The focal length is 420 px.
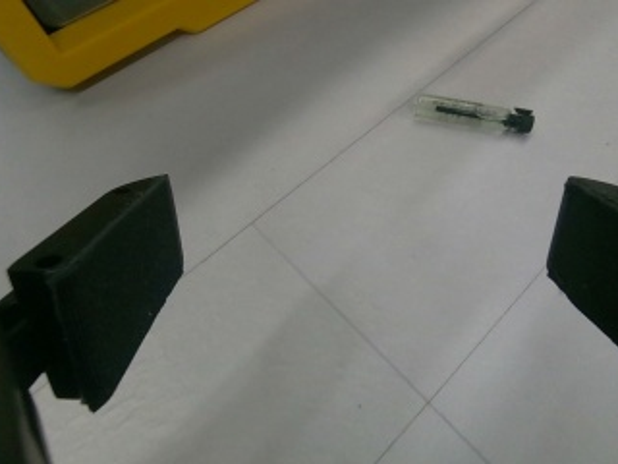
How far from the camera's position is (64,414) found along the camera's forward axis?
0.465 ft

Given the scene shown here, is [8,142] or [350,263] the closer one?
[350,263]

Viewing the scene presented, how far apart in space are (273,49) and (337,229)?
10.7cm

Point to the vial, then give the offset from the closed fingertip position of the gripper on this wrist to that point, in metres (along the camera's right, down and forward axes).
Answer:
(476, 113), offset (0.062, -0.049, 0.075)

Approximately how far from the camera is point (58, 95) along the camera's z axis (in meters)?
0.208

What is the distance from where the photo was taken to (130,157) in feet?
0.621

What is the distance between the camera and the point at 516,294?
5.90 inches

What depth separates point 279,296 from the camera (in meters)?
0.156

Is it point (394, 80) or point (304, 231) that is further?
point (394, 80)

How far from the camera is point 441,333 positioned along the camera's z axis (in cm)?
14.6

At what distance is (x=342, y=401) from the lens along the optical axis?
0.139 metres

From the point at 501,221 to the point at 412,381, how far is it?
0.073 metres

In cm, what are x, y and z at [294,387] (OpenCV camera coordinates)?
(-0.5, 5.2, 14.1)

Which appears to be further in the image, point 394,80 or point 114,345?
point 394,80

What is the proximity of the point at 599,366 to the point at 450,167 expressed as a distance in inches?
3.65

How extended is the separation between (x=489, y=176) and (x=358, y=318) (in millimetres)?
83

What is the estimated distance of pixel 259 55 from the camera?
0.213m

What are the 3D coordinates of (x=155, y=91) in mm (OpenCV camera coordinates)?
(-73, -67, 206)
